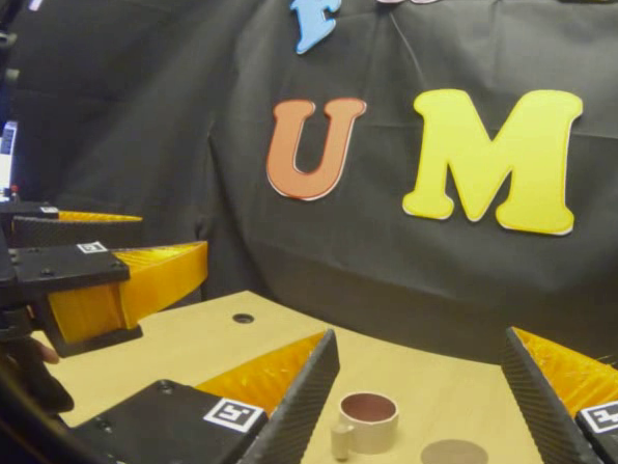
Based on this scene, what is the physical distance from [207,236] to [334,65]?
91.9 centimetres

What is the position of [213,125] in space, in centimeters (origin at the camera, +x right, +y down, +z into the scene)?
(-44.2, -48.5, 133.1)

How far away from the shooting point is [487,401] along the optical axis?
54.0 cm

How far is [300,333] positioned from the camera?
2.895 feet

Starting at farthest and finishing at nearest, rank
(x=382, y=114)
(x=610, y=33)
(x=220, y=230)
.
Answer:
(x=220, y=230)
(x=382, y=114)
(x=610, y=33)

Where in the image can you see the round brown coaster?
(454, 457)

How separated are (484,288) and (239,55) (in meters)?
1.392

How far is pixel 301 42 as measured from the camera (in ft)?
3.605

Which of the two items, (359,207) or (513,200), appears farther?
(359,207)

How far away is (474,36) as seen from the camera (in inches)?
25.51

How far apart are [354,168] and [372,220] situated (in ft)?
0.596

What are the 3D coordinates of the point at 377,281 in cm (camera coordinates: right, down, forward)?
(17.8, 15.2, 86.9)

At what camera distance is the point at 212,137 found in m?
1.339

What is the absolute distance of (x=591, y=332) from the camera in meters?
0.502

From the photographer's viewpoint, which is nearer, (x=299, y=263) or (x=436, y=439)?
(x=436, y=439)

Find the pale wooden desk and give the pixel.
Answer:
(474, 404)

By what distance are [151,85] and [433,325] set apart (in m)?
1.424

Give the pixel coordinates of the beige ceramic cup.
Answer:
(366, 422)

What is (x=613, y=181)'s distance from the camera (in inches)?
17.29

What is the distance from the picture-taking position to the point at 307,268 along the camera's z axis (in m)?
1.051
